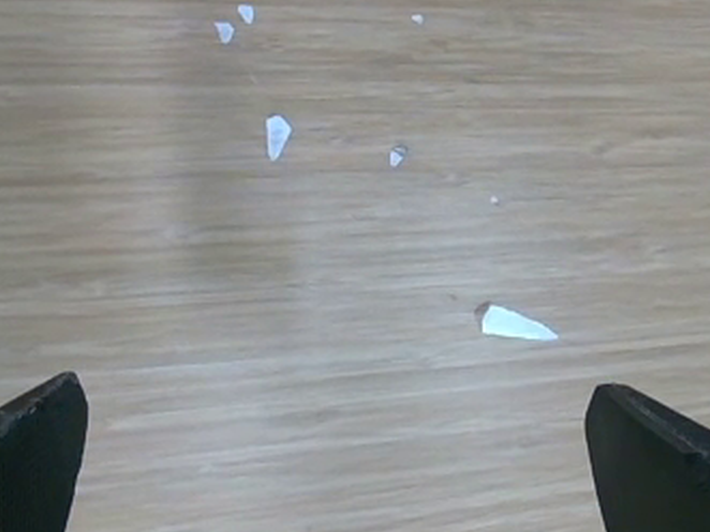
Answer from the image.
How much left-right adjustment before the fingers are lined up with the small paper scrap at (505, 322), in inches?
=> For the small paper scrap at (505, 322): 2.5in to the right.
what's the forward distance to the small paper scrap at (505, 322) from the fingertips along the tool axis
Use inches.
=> The small paper scrap at (505, 322): 5.2in.
